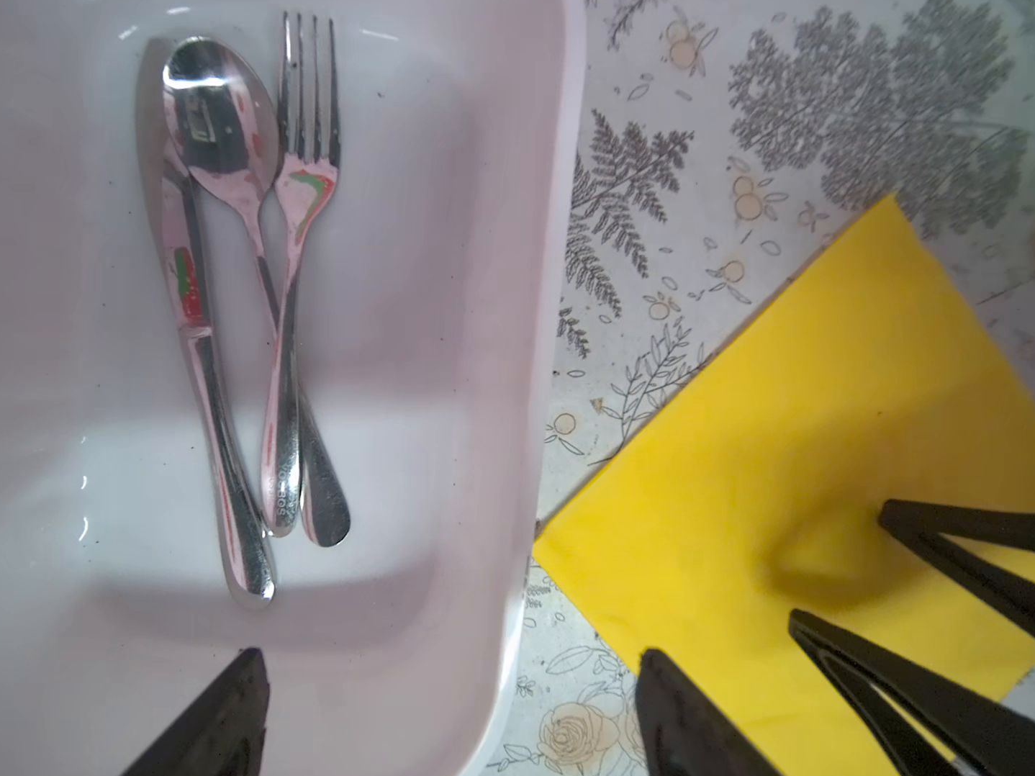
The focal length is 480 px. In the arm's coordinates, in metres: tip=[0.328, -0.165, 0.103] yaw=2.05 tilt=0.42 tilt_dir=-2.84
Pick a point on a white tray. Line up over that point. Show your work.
White tray: at (44, 619)
Going straight down, the gripper lands at: (430, 523)
Offset right in the image ≈ -0.129 m
Offset up in the image ≈ -0.020 m
Image right, in the arm's axes = (cos(yaw), sin(yaw)) = (cos(2.05), sin(2.05)) = (-0.461, 0.887)
Image up, in the arm's axes = (-sin(yaw), cos(yaw)) = (-0.887, -0.461)
Move = offset right × image right + offset up × image up = -0.129 × (-0.461, 0.887) + (-0.020) × (-0.887, -0.461) = (0.077, -0.105) m
New position = tip + move = (0.328, -0.165) + (0.077, -0.105) = (0.405, -0.270) m
Length of the move = √(0.077² + (-0.105)²) = 0.130 m
Already lined up (within 0.02 m)? 0.130 ≥ 0.02, so no
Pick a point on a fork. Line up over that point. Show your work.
Fork: at (309, 175)
Going straight down, the gripper lands at: (430, 523)
Offset right in the image ≈ -0.044 m
Offset up in the image ≈ 0.123 m
Image right, in the arm's axes = (cos(yaw), sin(yaw)) = (cos(2.05), sin(2.05)) = (-0.461, 0.887)
Image up, in the arm's axes = (-sin(yaw), cos(yaw)) = (-0.887, -0.461)
Move = offset right × image right + offset up × image up = -0.044 × (-0.461, 0.887) + 0.123 × (-0.887, -0.461) = (-0.089, -0.096) m
New position = tip + move = (0.328, -0.165) + (-0.089, -0.096) = (0.239, -0.261) m
Length of the move = √((-0.089)² + (-0.096)²) = 0.131 m
Already lined up (within 0.02 m)? 0.131 ≥ 0.02, so no
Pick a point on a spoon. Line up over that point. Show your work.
Spoon: at (217, 106)
Going straight down, the gripper lands at: (430, 523)
Offset right in the image ≈ -0.070 m
Offset up in the image ≈ 0.138 m
Image right, in the arm's axes = (cos(yaw), sin(yaw)) = (cos(2.05), sin(2.05)) = (-0.461, 0.887)
Image up, in the arm's axes = (-sin(yaw), cos(yaw)) = (-0.887, -0.461)
Move = offset right × image right + offset up × image up = -0.070 × (-0.461, 0.887) + 0.138 × (-0.887, -0.461) = (-0.090, -0.126) m
New position = tip + move = (0.328, -0.165) + (-0.090, -0.126) = (0.238, -0.291) m
Length of the move = √((-0.090)² + (-0.126)²) = 0.155 m
Already lined up (within 0.02 m)? 0.155 ≥ 0.02, so no
